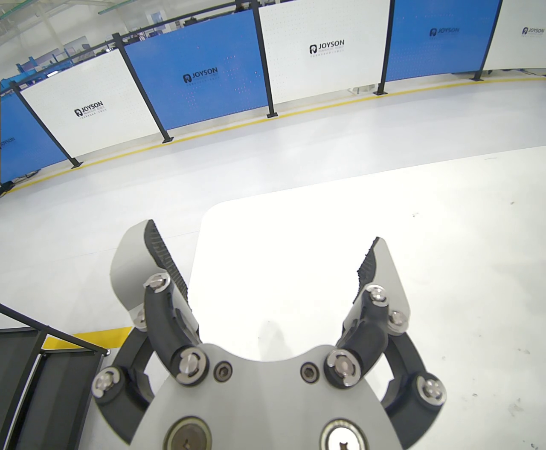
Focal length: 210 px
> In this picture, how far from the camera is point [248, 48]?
Around 2.088 meters.
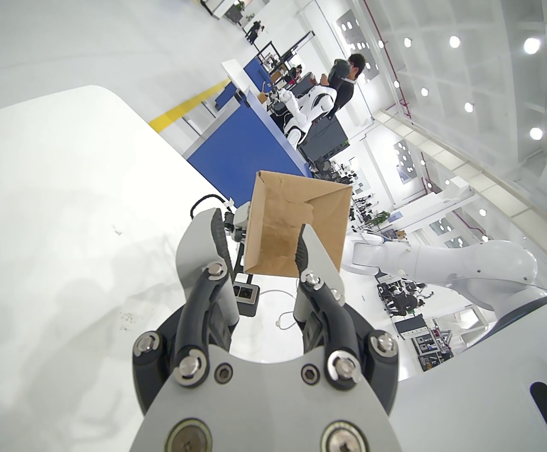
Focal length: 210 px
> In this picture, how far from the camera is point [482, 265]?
Around 0.370 meters.
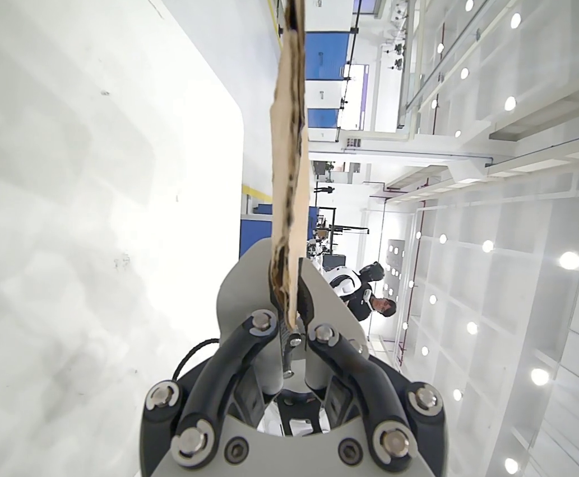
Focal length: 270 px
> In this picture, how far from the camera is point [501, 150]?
Around 5.103 meters.
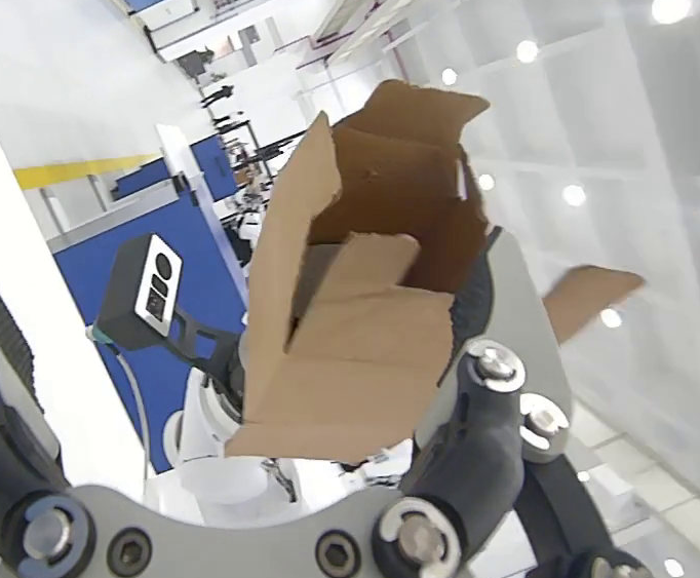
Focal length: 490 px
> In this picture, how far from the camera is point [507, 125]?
Around 6.288 meters.
